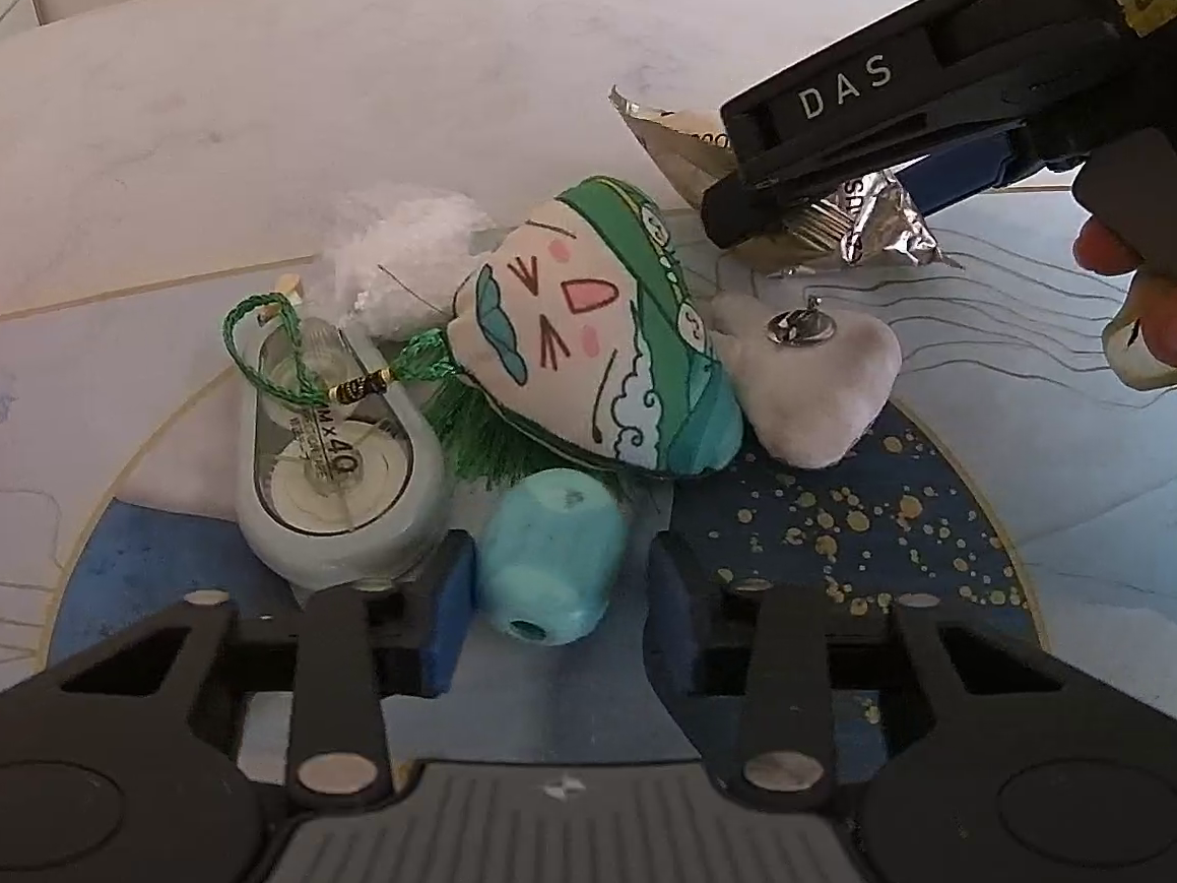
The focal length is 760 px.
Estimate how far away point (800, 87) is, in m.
0.139
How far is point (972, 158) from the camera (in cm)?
20.2
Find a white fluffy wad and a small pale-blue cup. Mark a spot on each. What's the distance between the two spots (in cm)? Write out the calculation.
White fluffy wad: pixel (398, 250), depth: about 20.6 cm
Small pale-blue cup: pixel (556, 565), depth: about 13.3 cm
Difference across the image: about 8.1 cm
Depth difference = 20.6 - 13.3 = 7.3 cm
Total distance = sqrt(difference across the image^2 + depth difference^2) = sqrt(8.1^2 + 7.3^2) = 10.9 cm
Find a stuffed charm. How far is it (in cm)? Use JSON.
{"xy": [601, 341], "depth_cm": 16.2}
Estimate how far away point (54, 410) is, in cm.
19.2
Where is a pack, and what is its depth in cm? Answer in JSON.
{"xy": [865, 219], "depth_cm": 21.3}
